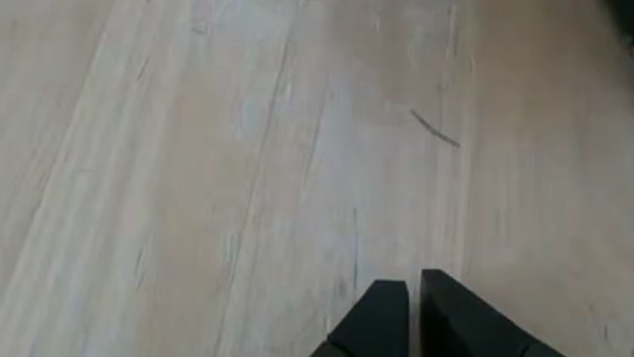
From this vantage point, how far off is the point at <310, 114>? The point at <310, 114> sits about 0.125 m away.
From this vantage point, how far off is the point at <164, 114>? The point at <164, 114> sits about 0.129 m away.
From this vantage point, how far off is the point at <176, 97>? The point at <176, 97> sits about 0.130 m away.
From this vantage point, how far off is the point at <389, 256>? The point at <389, 256> sits about 0.111 m away.
From this vantage point, how far off is the point at <2, 104>? The point at <2, 104> sits about 0.134 m away.
From this vantage point, how far off is the point at <399, 268>? The point at <399, 268> sits about 0.110 m away.
